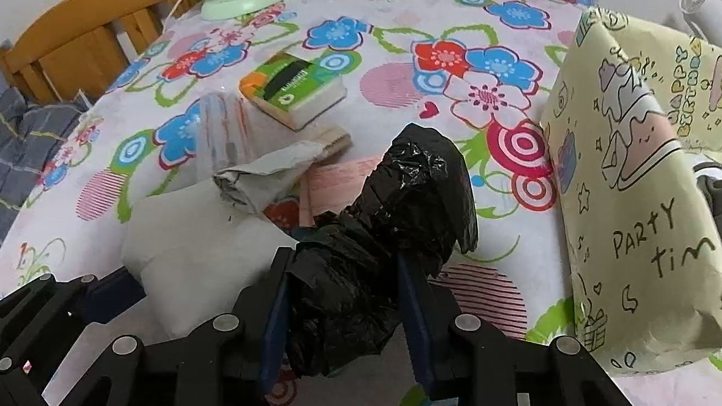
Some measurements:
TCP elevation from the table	3.7 centimeters
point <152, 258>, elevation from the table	4.9 centimeters
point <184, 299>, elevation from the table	4.4 centimeters
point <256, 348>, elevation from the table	7.9 centimeters
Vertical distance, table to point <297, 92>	2.4 centimeters
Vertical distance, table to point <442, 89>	0.0 centimeters
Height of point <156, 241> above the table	4.9 centimeters
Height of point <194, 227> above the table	4.2 centimeters
